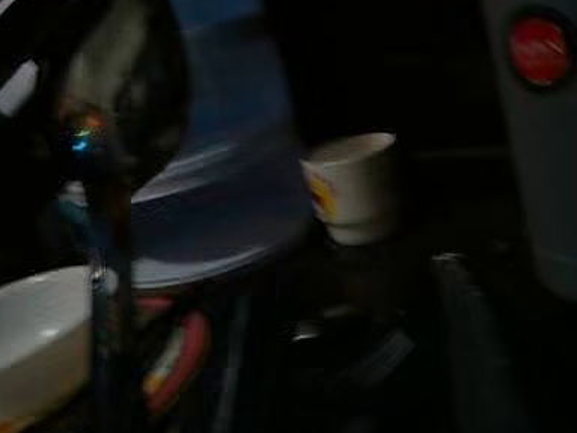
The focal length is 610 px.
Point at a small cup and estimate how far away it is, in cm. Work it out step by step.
Position in the image: (356, 187)
Opposite edges: (312, 199), (401, 182)
Apparent size = √((401 − 312)² + (199 − 182)²) = 91 px
True size ≈ 7.9 cm
Distance = focal length × true size / apparent size = 610 × 7.9 / 91 = 53.0 cm
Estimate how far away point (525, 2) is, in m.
0.32
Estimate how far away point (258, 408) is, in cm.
7.3
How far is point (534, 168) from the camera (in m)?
0.36
